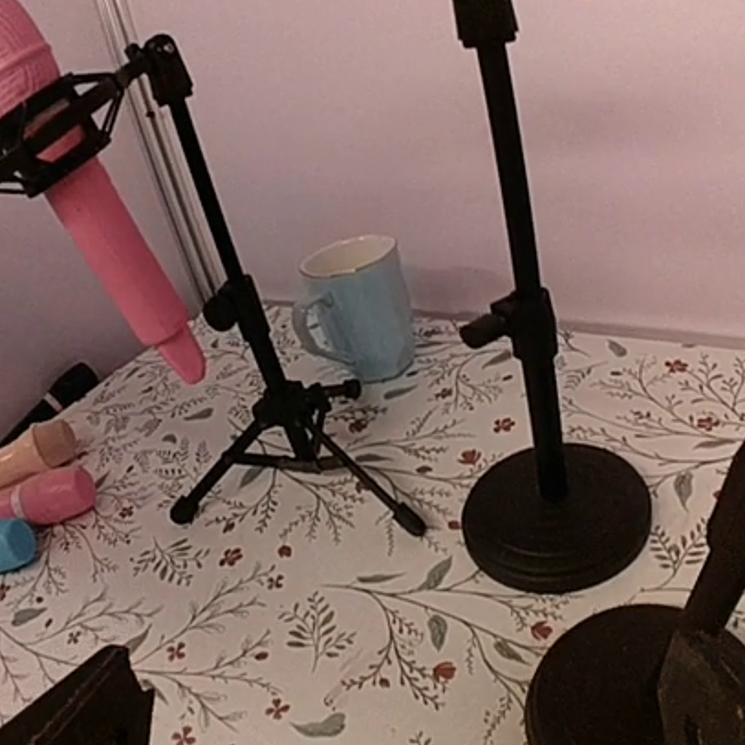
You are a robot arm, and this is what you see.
**Knock the blue mug @ x=359, y=299 into the pink microphone @ x=0, y=48: which way does the pink microphone @ x=0, y=48 go on camera, right or left?
1) left
2) right**
1) left

**Which side of the pink microphone @ x=0, y=48, right or left in the camera view, faces away from the blue mug @ x=359, y=299?
1) left
2) right**
1) left

